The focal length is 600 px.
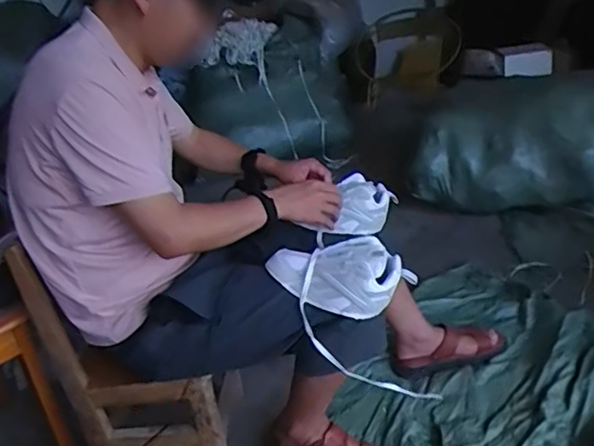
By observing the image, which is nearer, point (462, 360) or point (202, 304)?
point (202, 304)

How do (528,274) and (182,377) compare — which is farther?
(528,274)

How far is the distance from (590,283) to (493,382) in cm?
74.4

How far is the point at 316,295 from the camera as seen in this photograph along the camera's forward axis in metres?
1.202

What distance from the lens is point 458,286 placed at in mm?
2355

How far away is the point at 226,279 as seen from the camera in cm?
142.7

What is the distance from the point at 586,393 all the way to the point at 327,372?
64.5cm

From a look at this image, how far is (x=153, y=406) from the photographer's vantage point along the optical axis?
1464mm

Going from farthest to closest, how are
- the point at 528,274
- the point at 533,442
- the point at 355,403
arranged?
the point at 528,274, the point at 355,403, the point at 533,442

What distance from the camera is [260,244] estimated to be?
1.518 m

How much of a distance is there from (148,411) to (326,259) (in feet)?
2.058

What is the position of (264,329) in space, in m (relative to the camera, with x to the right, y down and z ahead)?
(-0.072, 0.234, 1.312)

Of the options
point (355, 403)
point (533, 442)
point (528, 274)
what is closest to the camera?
point (533, 442)

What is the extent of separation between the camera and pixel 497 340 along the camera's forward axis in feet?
5.839

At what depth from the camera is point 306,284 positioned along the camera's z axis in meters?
1.225

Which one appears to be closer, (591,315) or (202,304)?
(202,304)

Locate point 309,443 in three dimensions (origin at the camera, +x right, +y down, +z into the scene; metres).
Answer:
(0.031, 0.543, 1.471)

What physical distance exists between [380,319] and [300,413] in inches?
15.62

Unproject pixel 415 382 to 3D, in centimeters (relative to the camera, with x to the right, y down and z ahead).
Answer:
(35.0, 47.1, 176.0)

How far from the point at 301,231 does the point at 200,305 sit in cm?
32.8

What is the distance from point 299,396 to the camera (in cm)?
144.9

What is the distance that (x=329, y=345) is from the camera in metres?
1.273

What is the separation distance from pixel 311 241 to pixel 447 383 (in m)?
0.574
